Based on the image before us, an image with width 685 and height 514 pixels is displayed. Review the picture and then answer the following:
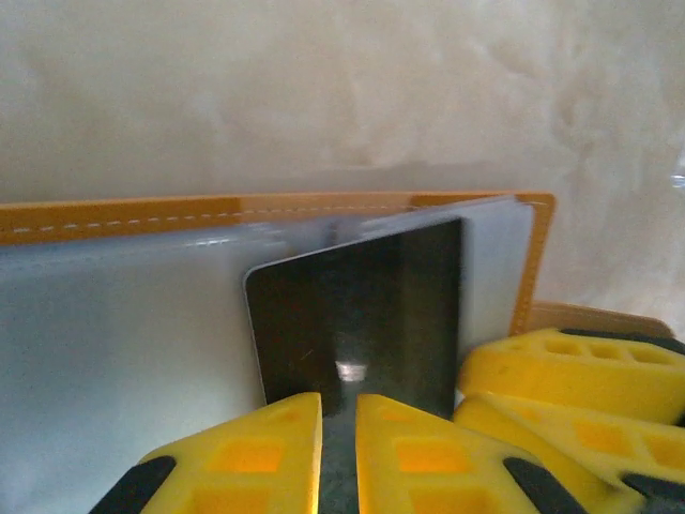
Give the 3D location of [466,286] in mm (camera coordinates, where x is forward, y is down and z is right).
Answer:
(114, 7, 36)

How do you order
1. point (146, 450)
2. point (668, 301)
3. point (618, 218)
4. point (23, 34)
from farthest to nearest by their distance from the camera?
1. point (668, 301)
2. point (618, 218)
3. point (146, 450)
4. point (23, 34)

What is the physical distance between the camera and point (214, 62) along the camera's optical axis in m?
0.07

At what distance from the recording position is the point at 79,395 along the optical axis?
0.07m

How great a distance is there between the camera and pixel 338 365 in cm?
9.7

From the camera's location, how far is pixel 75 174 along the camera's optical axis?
0.07 m

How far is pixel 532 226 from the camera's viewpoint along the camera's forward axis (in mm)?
127

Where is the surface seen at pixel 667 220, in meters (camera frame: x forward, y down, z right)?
(0.211, -0.021, 0.169)

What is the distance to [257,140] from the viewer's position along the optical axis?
8.2 cm

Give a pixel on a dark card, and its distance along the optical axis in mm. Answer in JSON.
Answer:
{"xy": [364, 311], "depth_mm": 96}

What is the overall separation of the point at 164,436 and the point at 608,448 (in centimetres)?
9.3

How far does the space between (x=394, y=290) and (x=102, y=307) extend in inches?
2.40

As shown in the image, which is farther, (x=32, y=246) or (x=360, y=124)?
(x=360, y=124)

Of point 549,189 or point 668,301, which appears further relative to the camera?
point 668,301

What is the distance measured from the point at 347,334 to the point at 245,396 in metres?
0.03

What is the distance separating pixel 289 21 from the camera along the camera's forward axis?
0.259 feet

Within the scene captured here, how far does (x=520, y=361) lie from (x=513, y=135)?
0.07 m

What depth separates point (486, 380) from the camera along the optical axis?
0.416 ft
